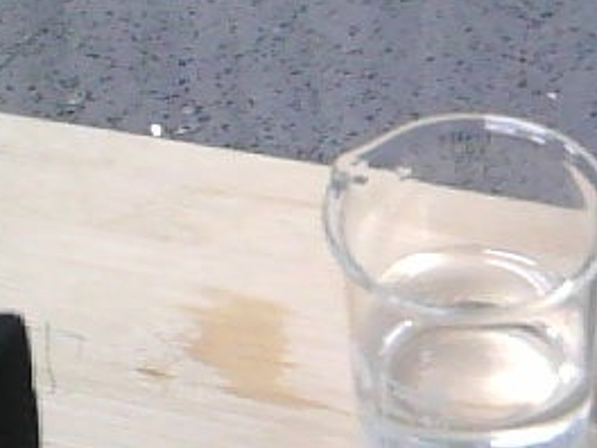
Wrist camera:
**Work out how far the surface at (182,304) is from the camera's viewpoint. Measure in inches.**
The distance between the lens and the surface at (182,304) is 10.1 inches.

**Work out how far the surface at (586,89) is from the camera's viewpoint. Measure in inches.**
The distance between the lens and the surface at (586,89) is 13.0 inches.

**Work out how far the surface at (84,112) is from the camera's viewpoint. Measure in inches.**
The distance between the lens and the surface at (84,112) is 13.6 inches.

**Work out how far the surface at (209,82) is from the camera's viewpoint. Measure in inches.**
The distance between the lens and the surface at (209,82) is 13.8 inches.

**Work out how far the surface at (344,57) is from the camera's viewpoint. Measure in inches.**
The distance between the lens and the surface at (344,57) is 13.9 inches.

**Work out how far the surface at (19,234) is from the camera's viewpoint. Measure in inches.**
The distance between the lens and the surface at (19,234) is 11.0 inches.

